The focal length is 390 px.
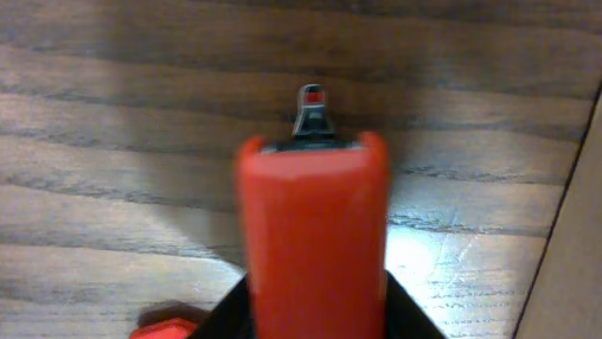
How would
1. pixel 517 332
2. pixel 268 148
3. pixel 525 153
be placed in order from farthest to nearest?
pixel 517 332 → pixel 525 153 → pixel 268 148

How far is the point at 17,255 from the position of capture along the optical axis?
98mm

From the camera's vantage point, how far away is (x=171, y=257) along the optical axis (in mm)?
97

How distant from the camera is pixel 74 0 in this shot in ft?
0.23

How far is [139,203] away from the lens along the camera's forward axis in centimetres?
9.0

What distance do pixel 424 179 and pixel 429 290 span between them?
3.4 centimetres

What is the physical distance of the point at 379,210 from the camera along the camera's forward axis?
0.201ft

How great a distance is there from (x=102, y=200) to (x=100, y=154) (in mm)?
12

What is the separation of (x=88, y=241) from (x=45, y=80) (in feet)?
0.13

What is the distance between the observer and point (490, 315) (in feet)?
0.34

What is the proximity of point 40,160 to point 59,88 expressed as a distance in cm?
1.8

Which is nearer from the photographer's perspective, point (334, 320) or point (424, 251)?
point (334, 320)

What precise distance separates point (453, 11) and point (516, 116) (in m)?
0.03

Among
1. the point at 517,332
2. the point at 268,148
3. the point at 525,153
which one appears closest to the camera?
the point at 268,148

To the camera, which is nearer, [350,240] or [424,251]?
[350,240]

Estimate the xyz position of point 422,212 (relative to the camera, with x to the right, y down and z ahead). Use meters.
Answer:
(0.028, 0.010, 0.089)

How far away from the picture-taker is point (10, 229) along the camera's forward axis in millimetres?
94

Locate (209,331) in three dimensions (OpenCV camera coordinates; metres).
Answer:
(-0.015, 0.027, 0.066)

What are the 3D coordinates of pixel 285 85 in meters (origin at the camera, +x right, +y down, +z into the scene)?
(-0.003, -0.017, 0.076)

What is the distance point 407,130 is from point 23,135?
80mm

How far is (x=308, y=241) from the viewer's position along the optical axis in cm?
6.2

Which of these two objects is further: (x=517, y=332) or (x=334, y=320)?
(x=517, y=332)

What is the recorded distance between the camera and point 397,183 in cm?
8.6
